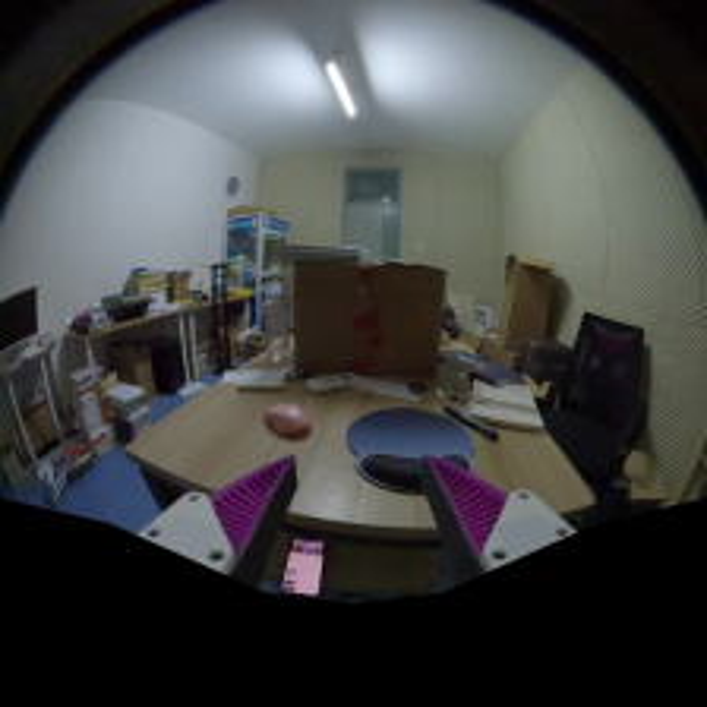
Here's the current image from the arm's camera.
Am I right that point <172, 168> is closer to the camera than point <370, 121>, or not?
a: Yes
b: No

a

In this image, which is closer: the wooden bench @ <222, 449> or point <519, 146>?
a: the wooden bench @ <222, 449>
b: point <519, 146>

a

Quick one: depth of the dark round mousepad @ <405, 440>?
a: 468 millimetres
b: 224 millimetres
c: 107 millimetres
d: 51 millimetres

a

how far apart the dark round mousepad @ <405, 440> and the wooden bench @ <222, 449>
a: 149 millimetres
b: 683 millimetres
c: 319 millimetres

c

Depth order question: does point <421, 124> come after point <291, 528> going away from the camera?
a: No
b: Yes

b

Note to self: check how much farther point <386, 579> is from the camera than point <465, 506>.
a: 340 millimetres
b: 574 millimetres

a

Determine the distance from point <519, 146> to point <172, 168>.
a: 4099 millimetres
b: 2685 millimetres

a

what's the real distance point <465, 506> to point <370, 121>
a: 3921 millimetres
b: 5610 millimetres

a

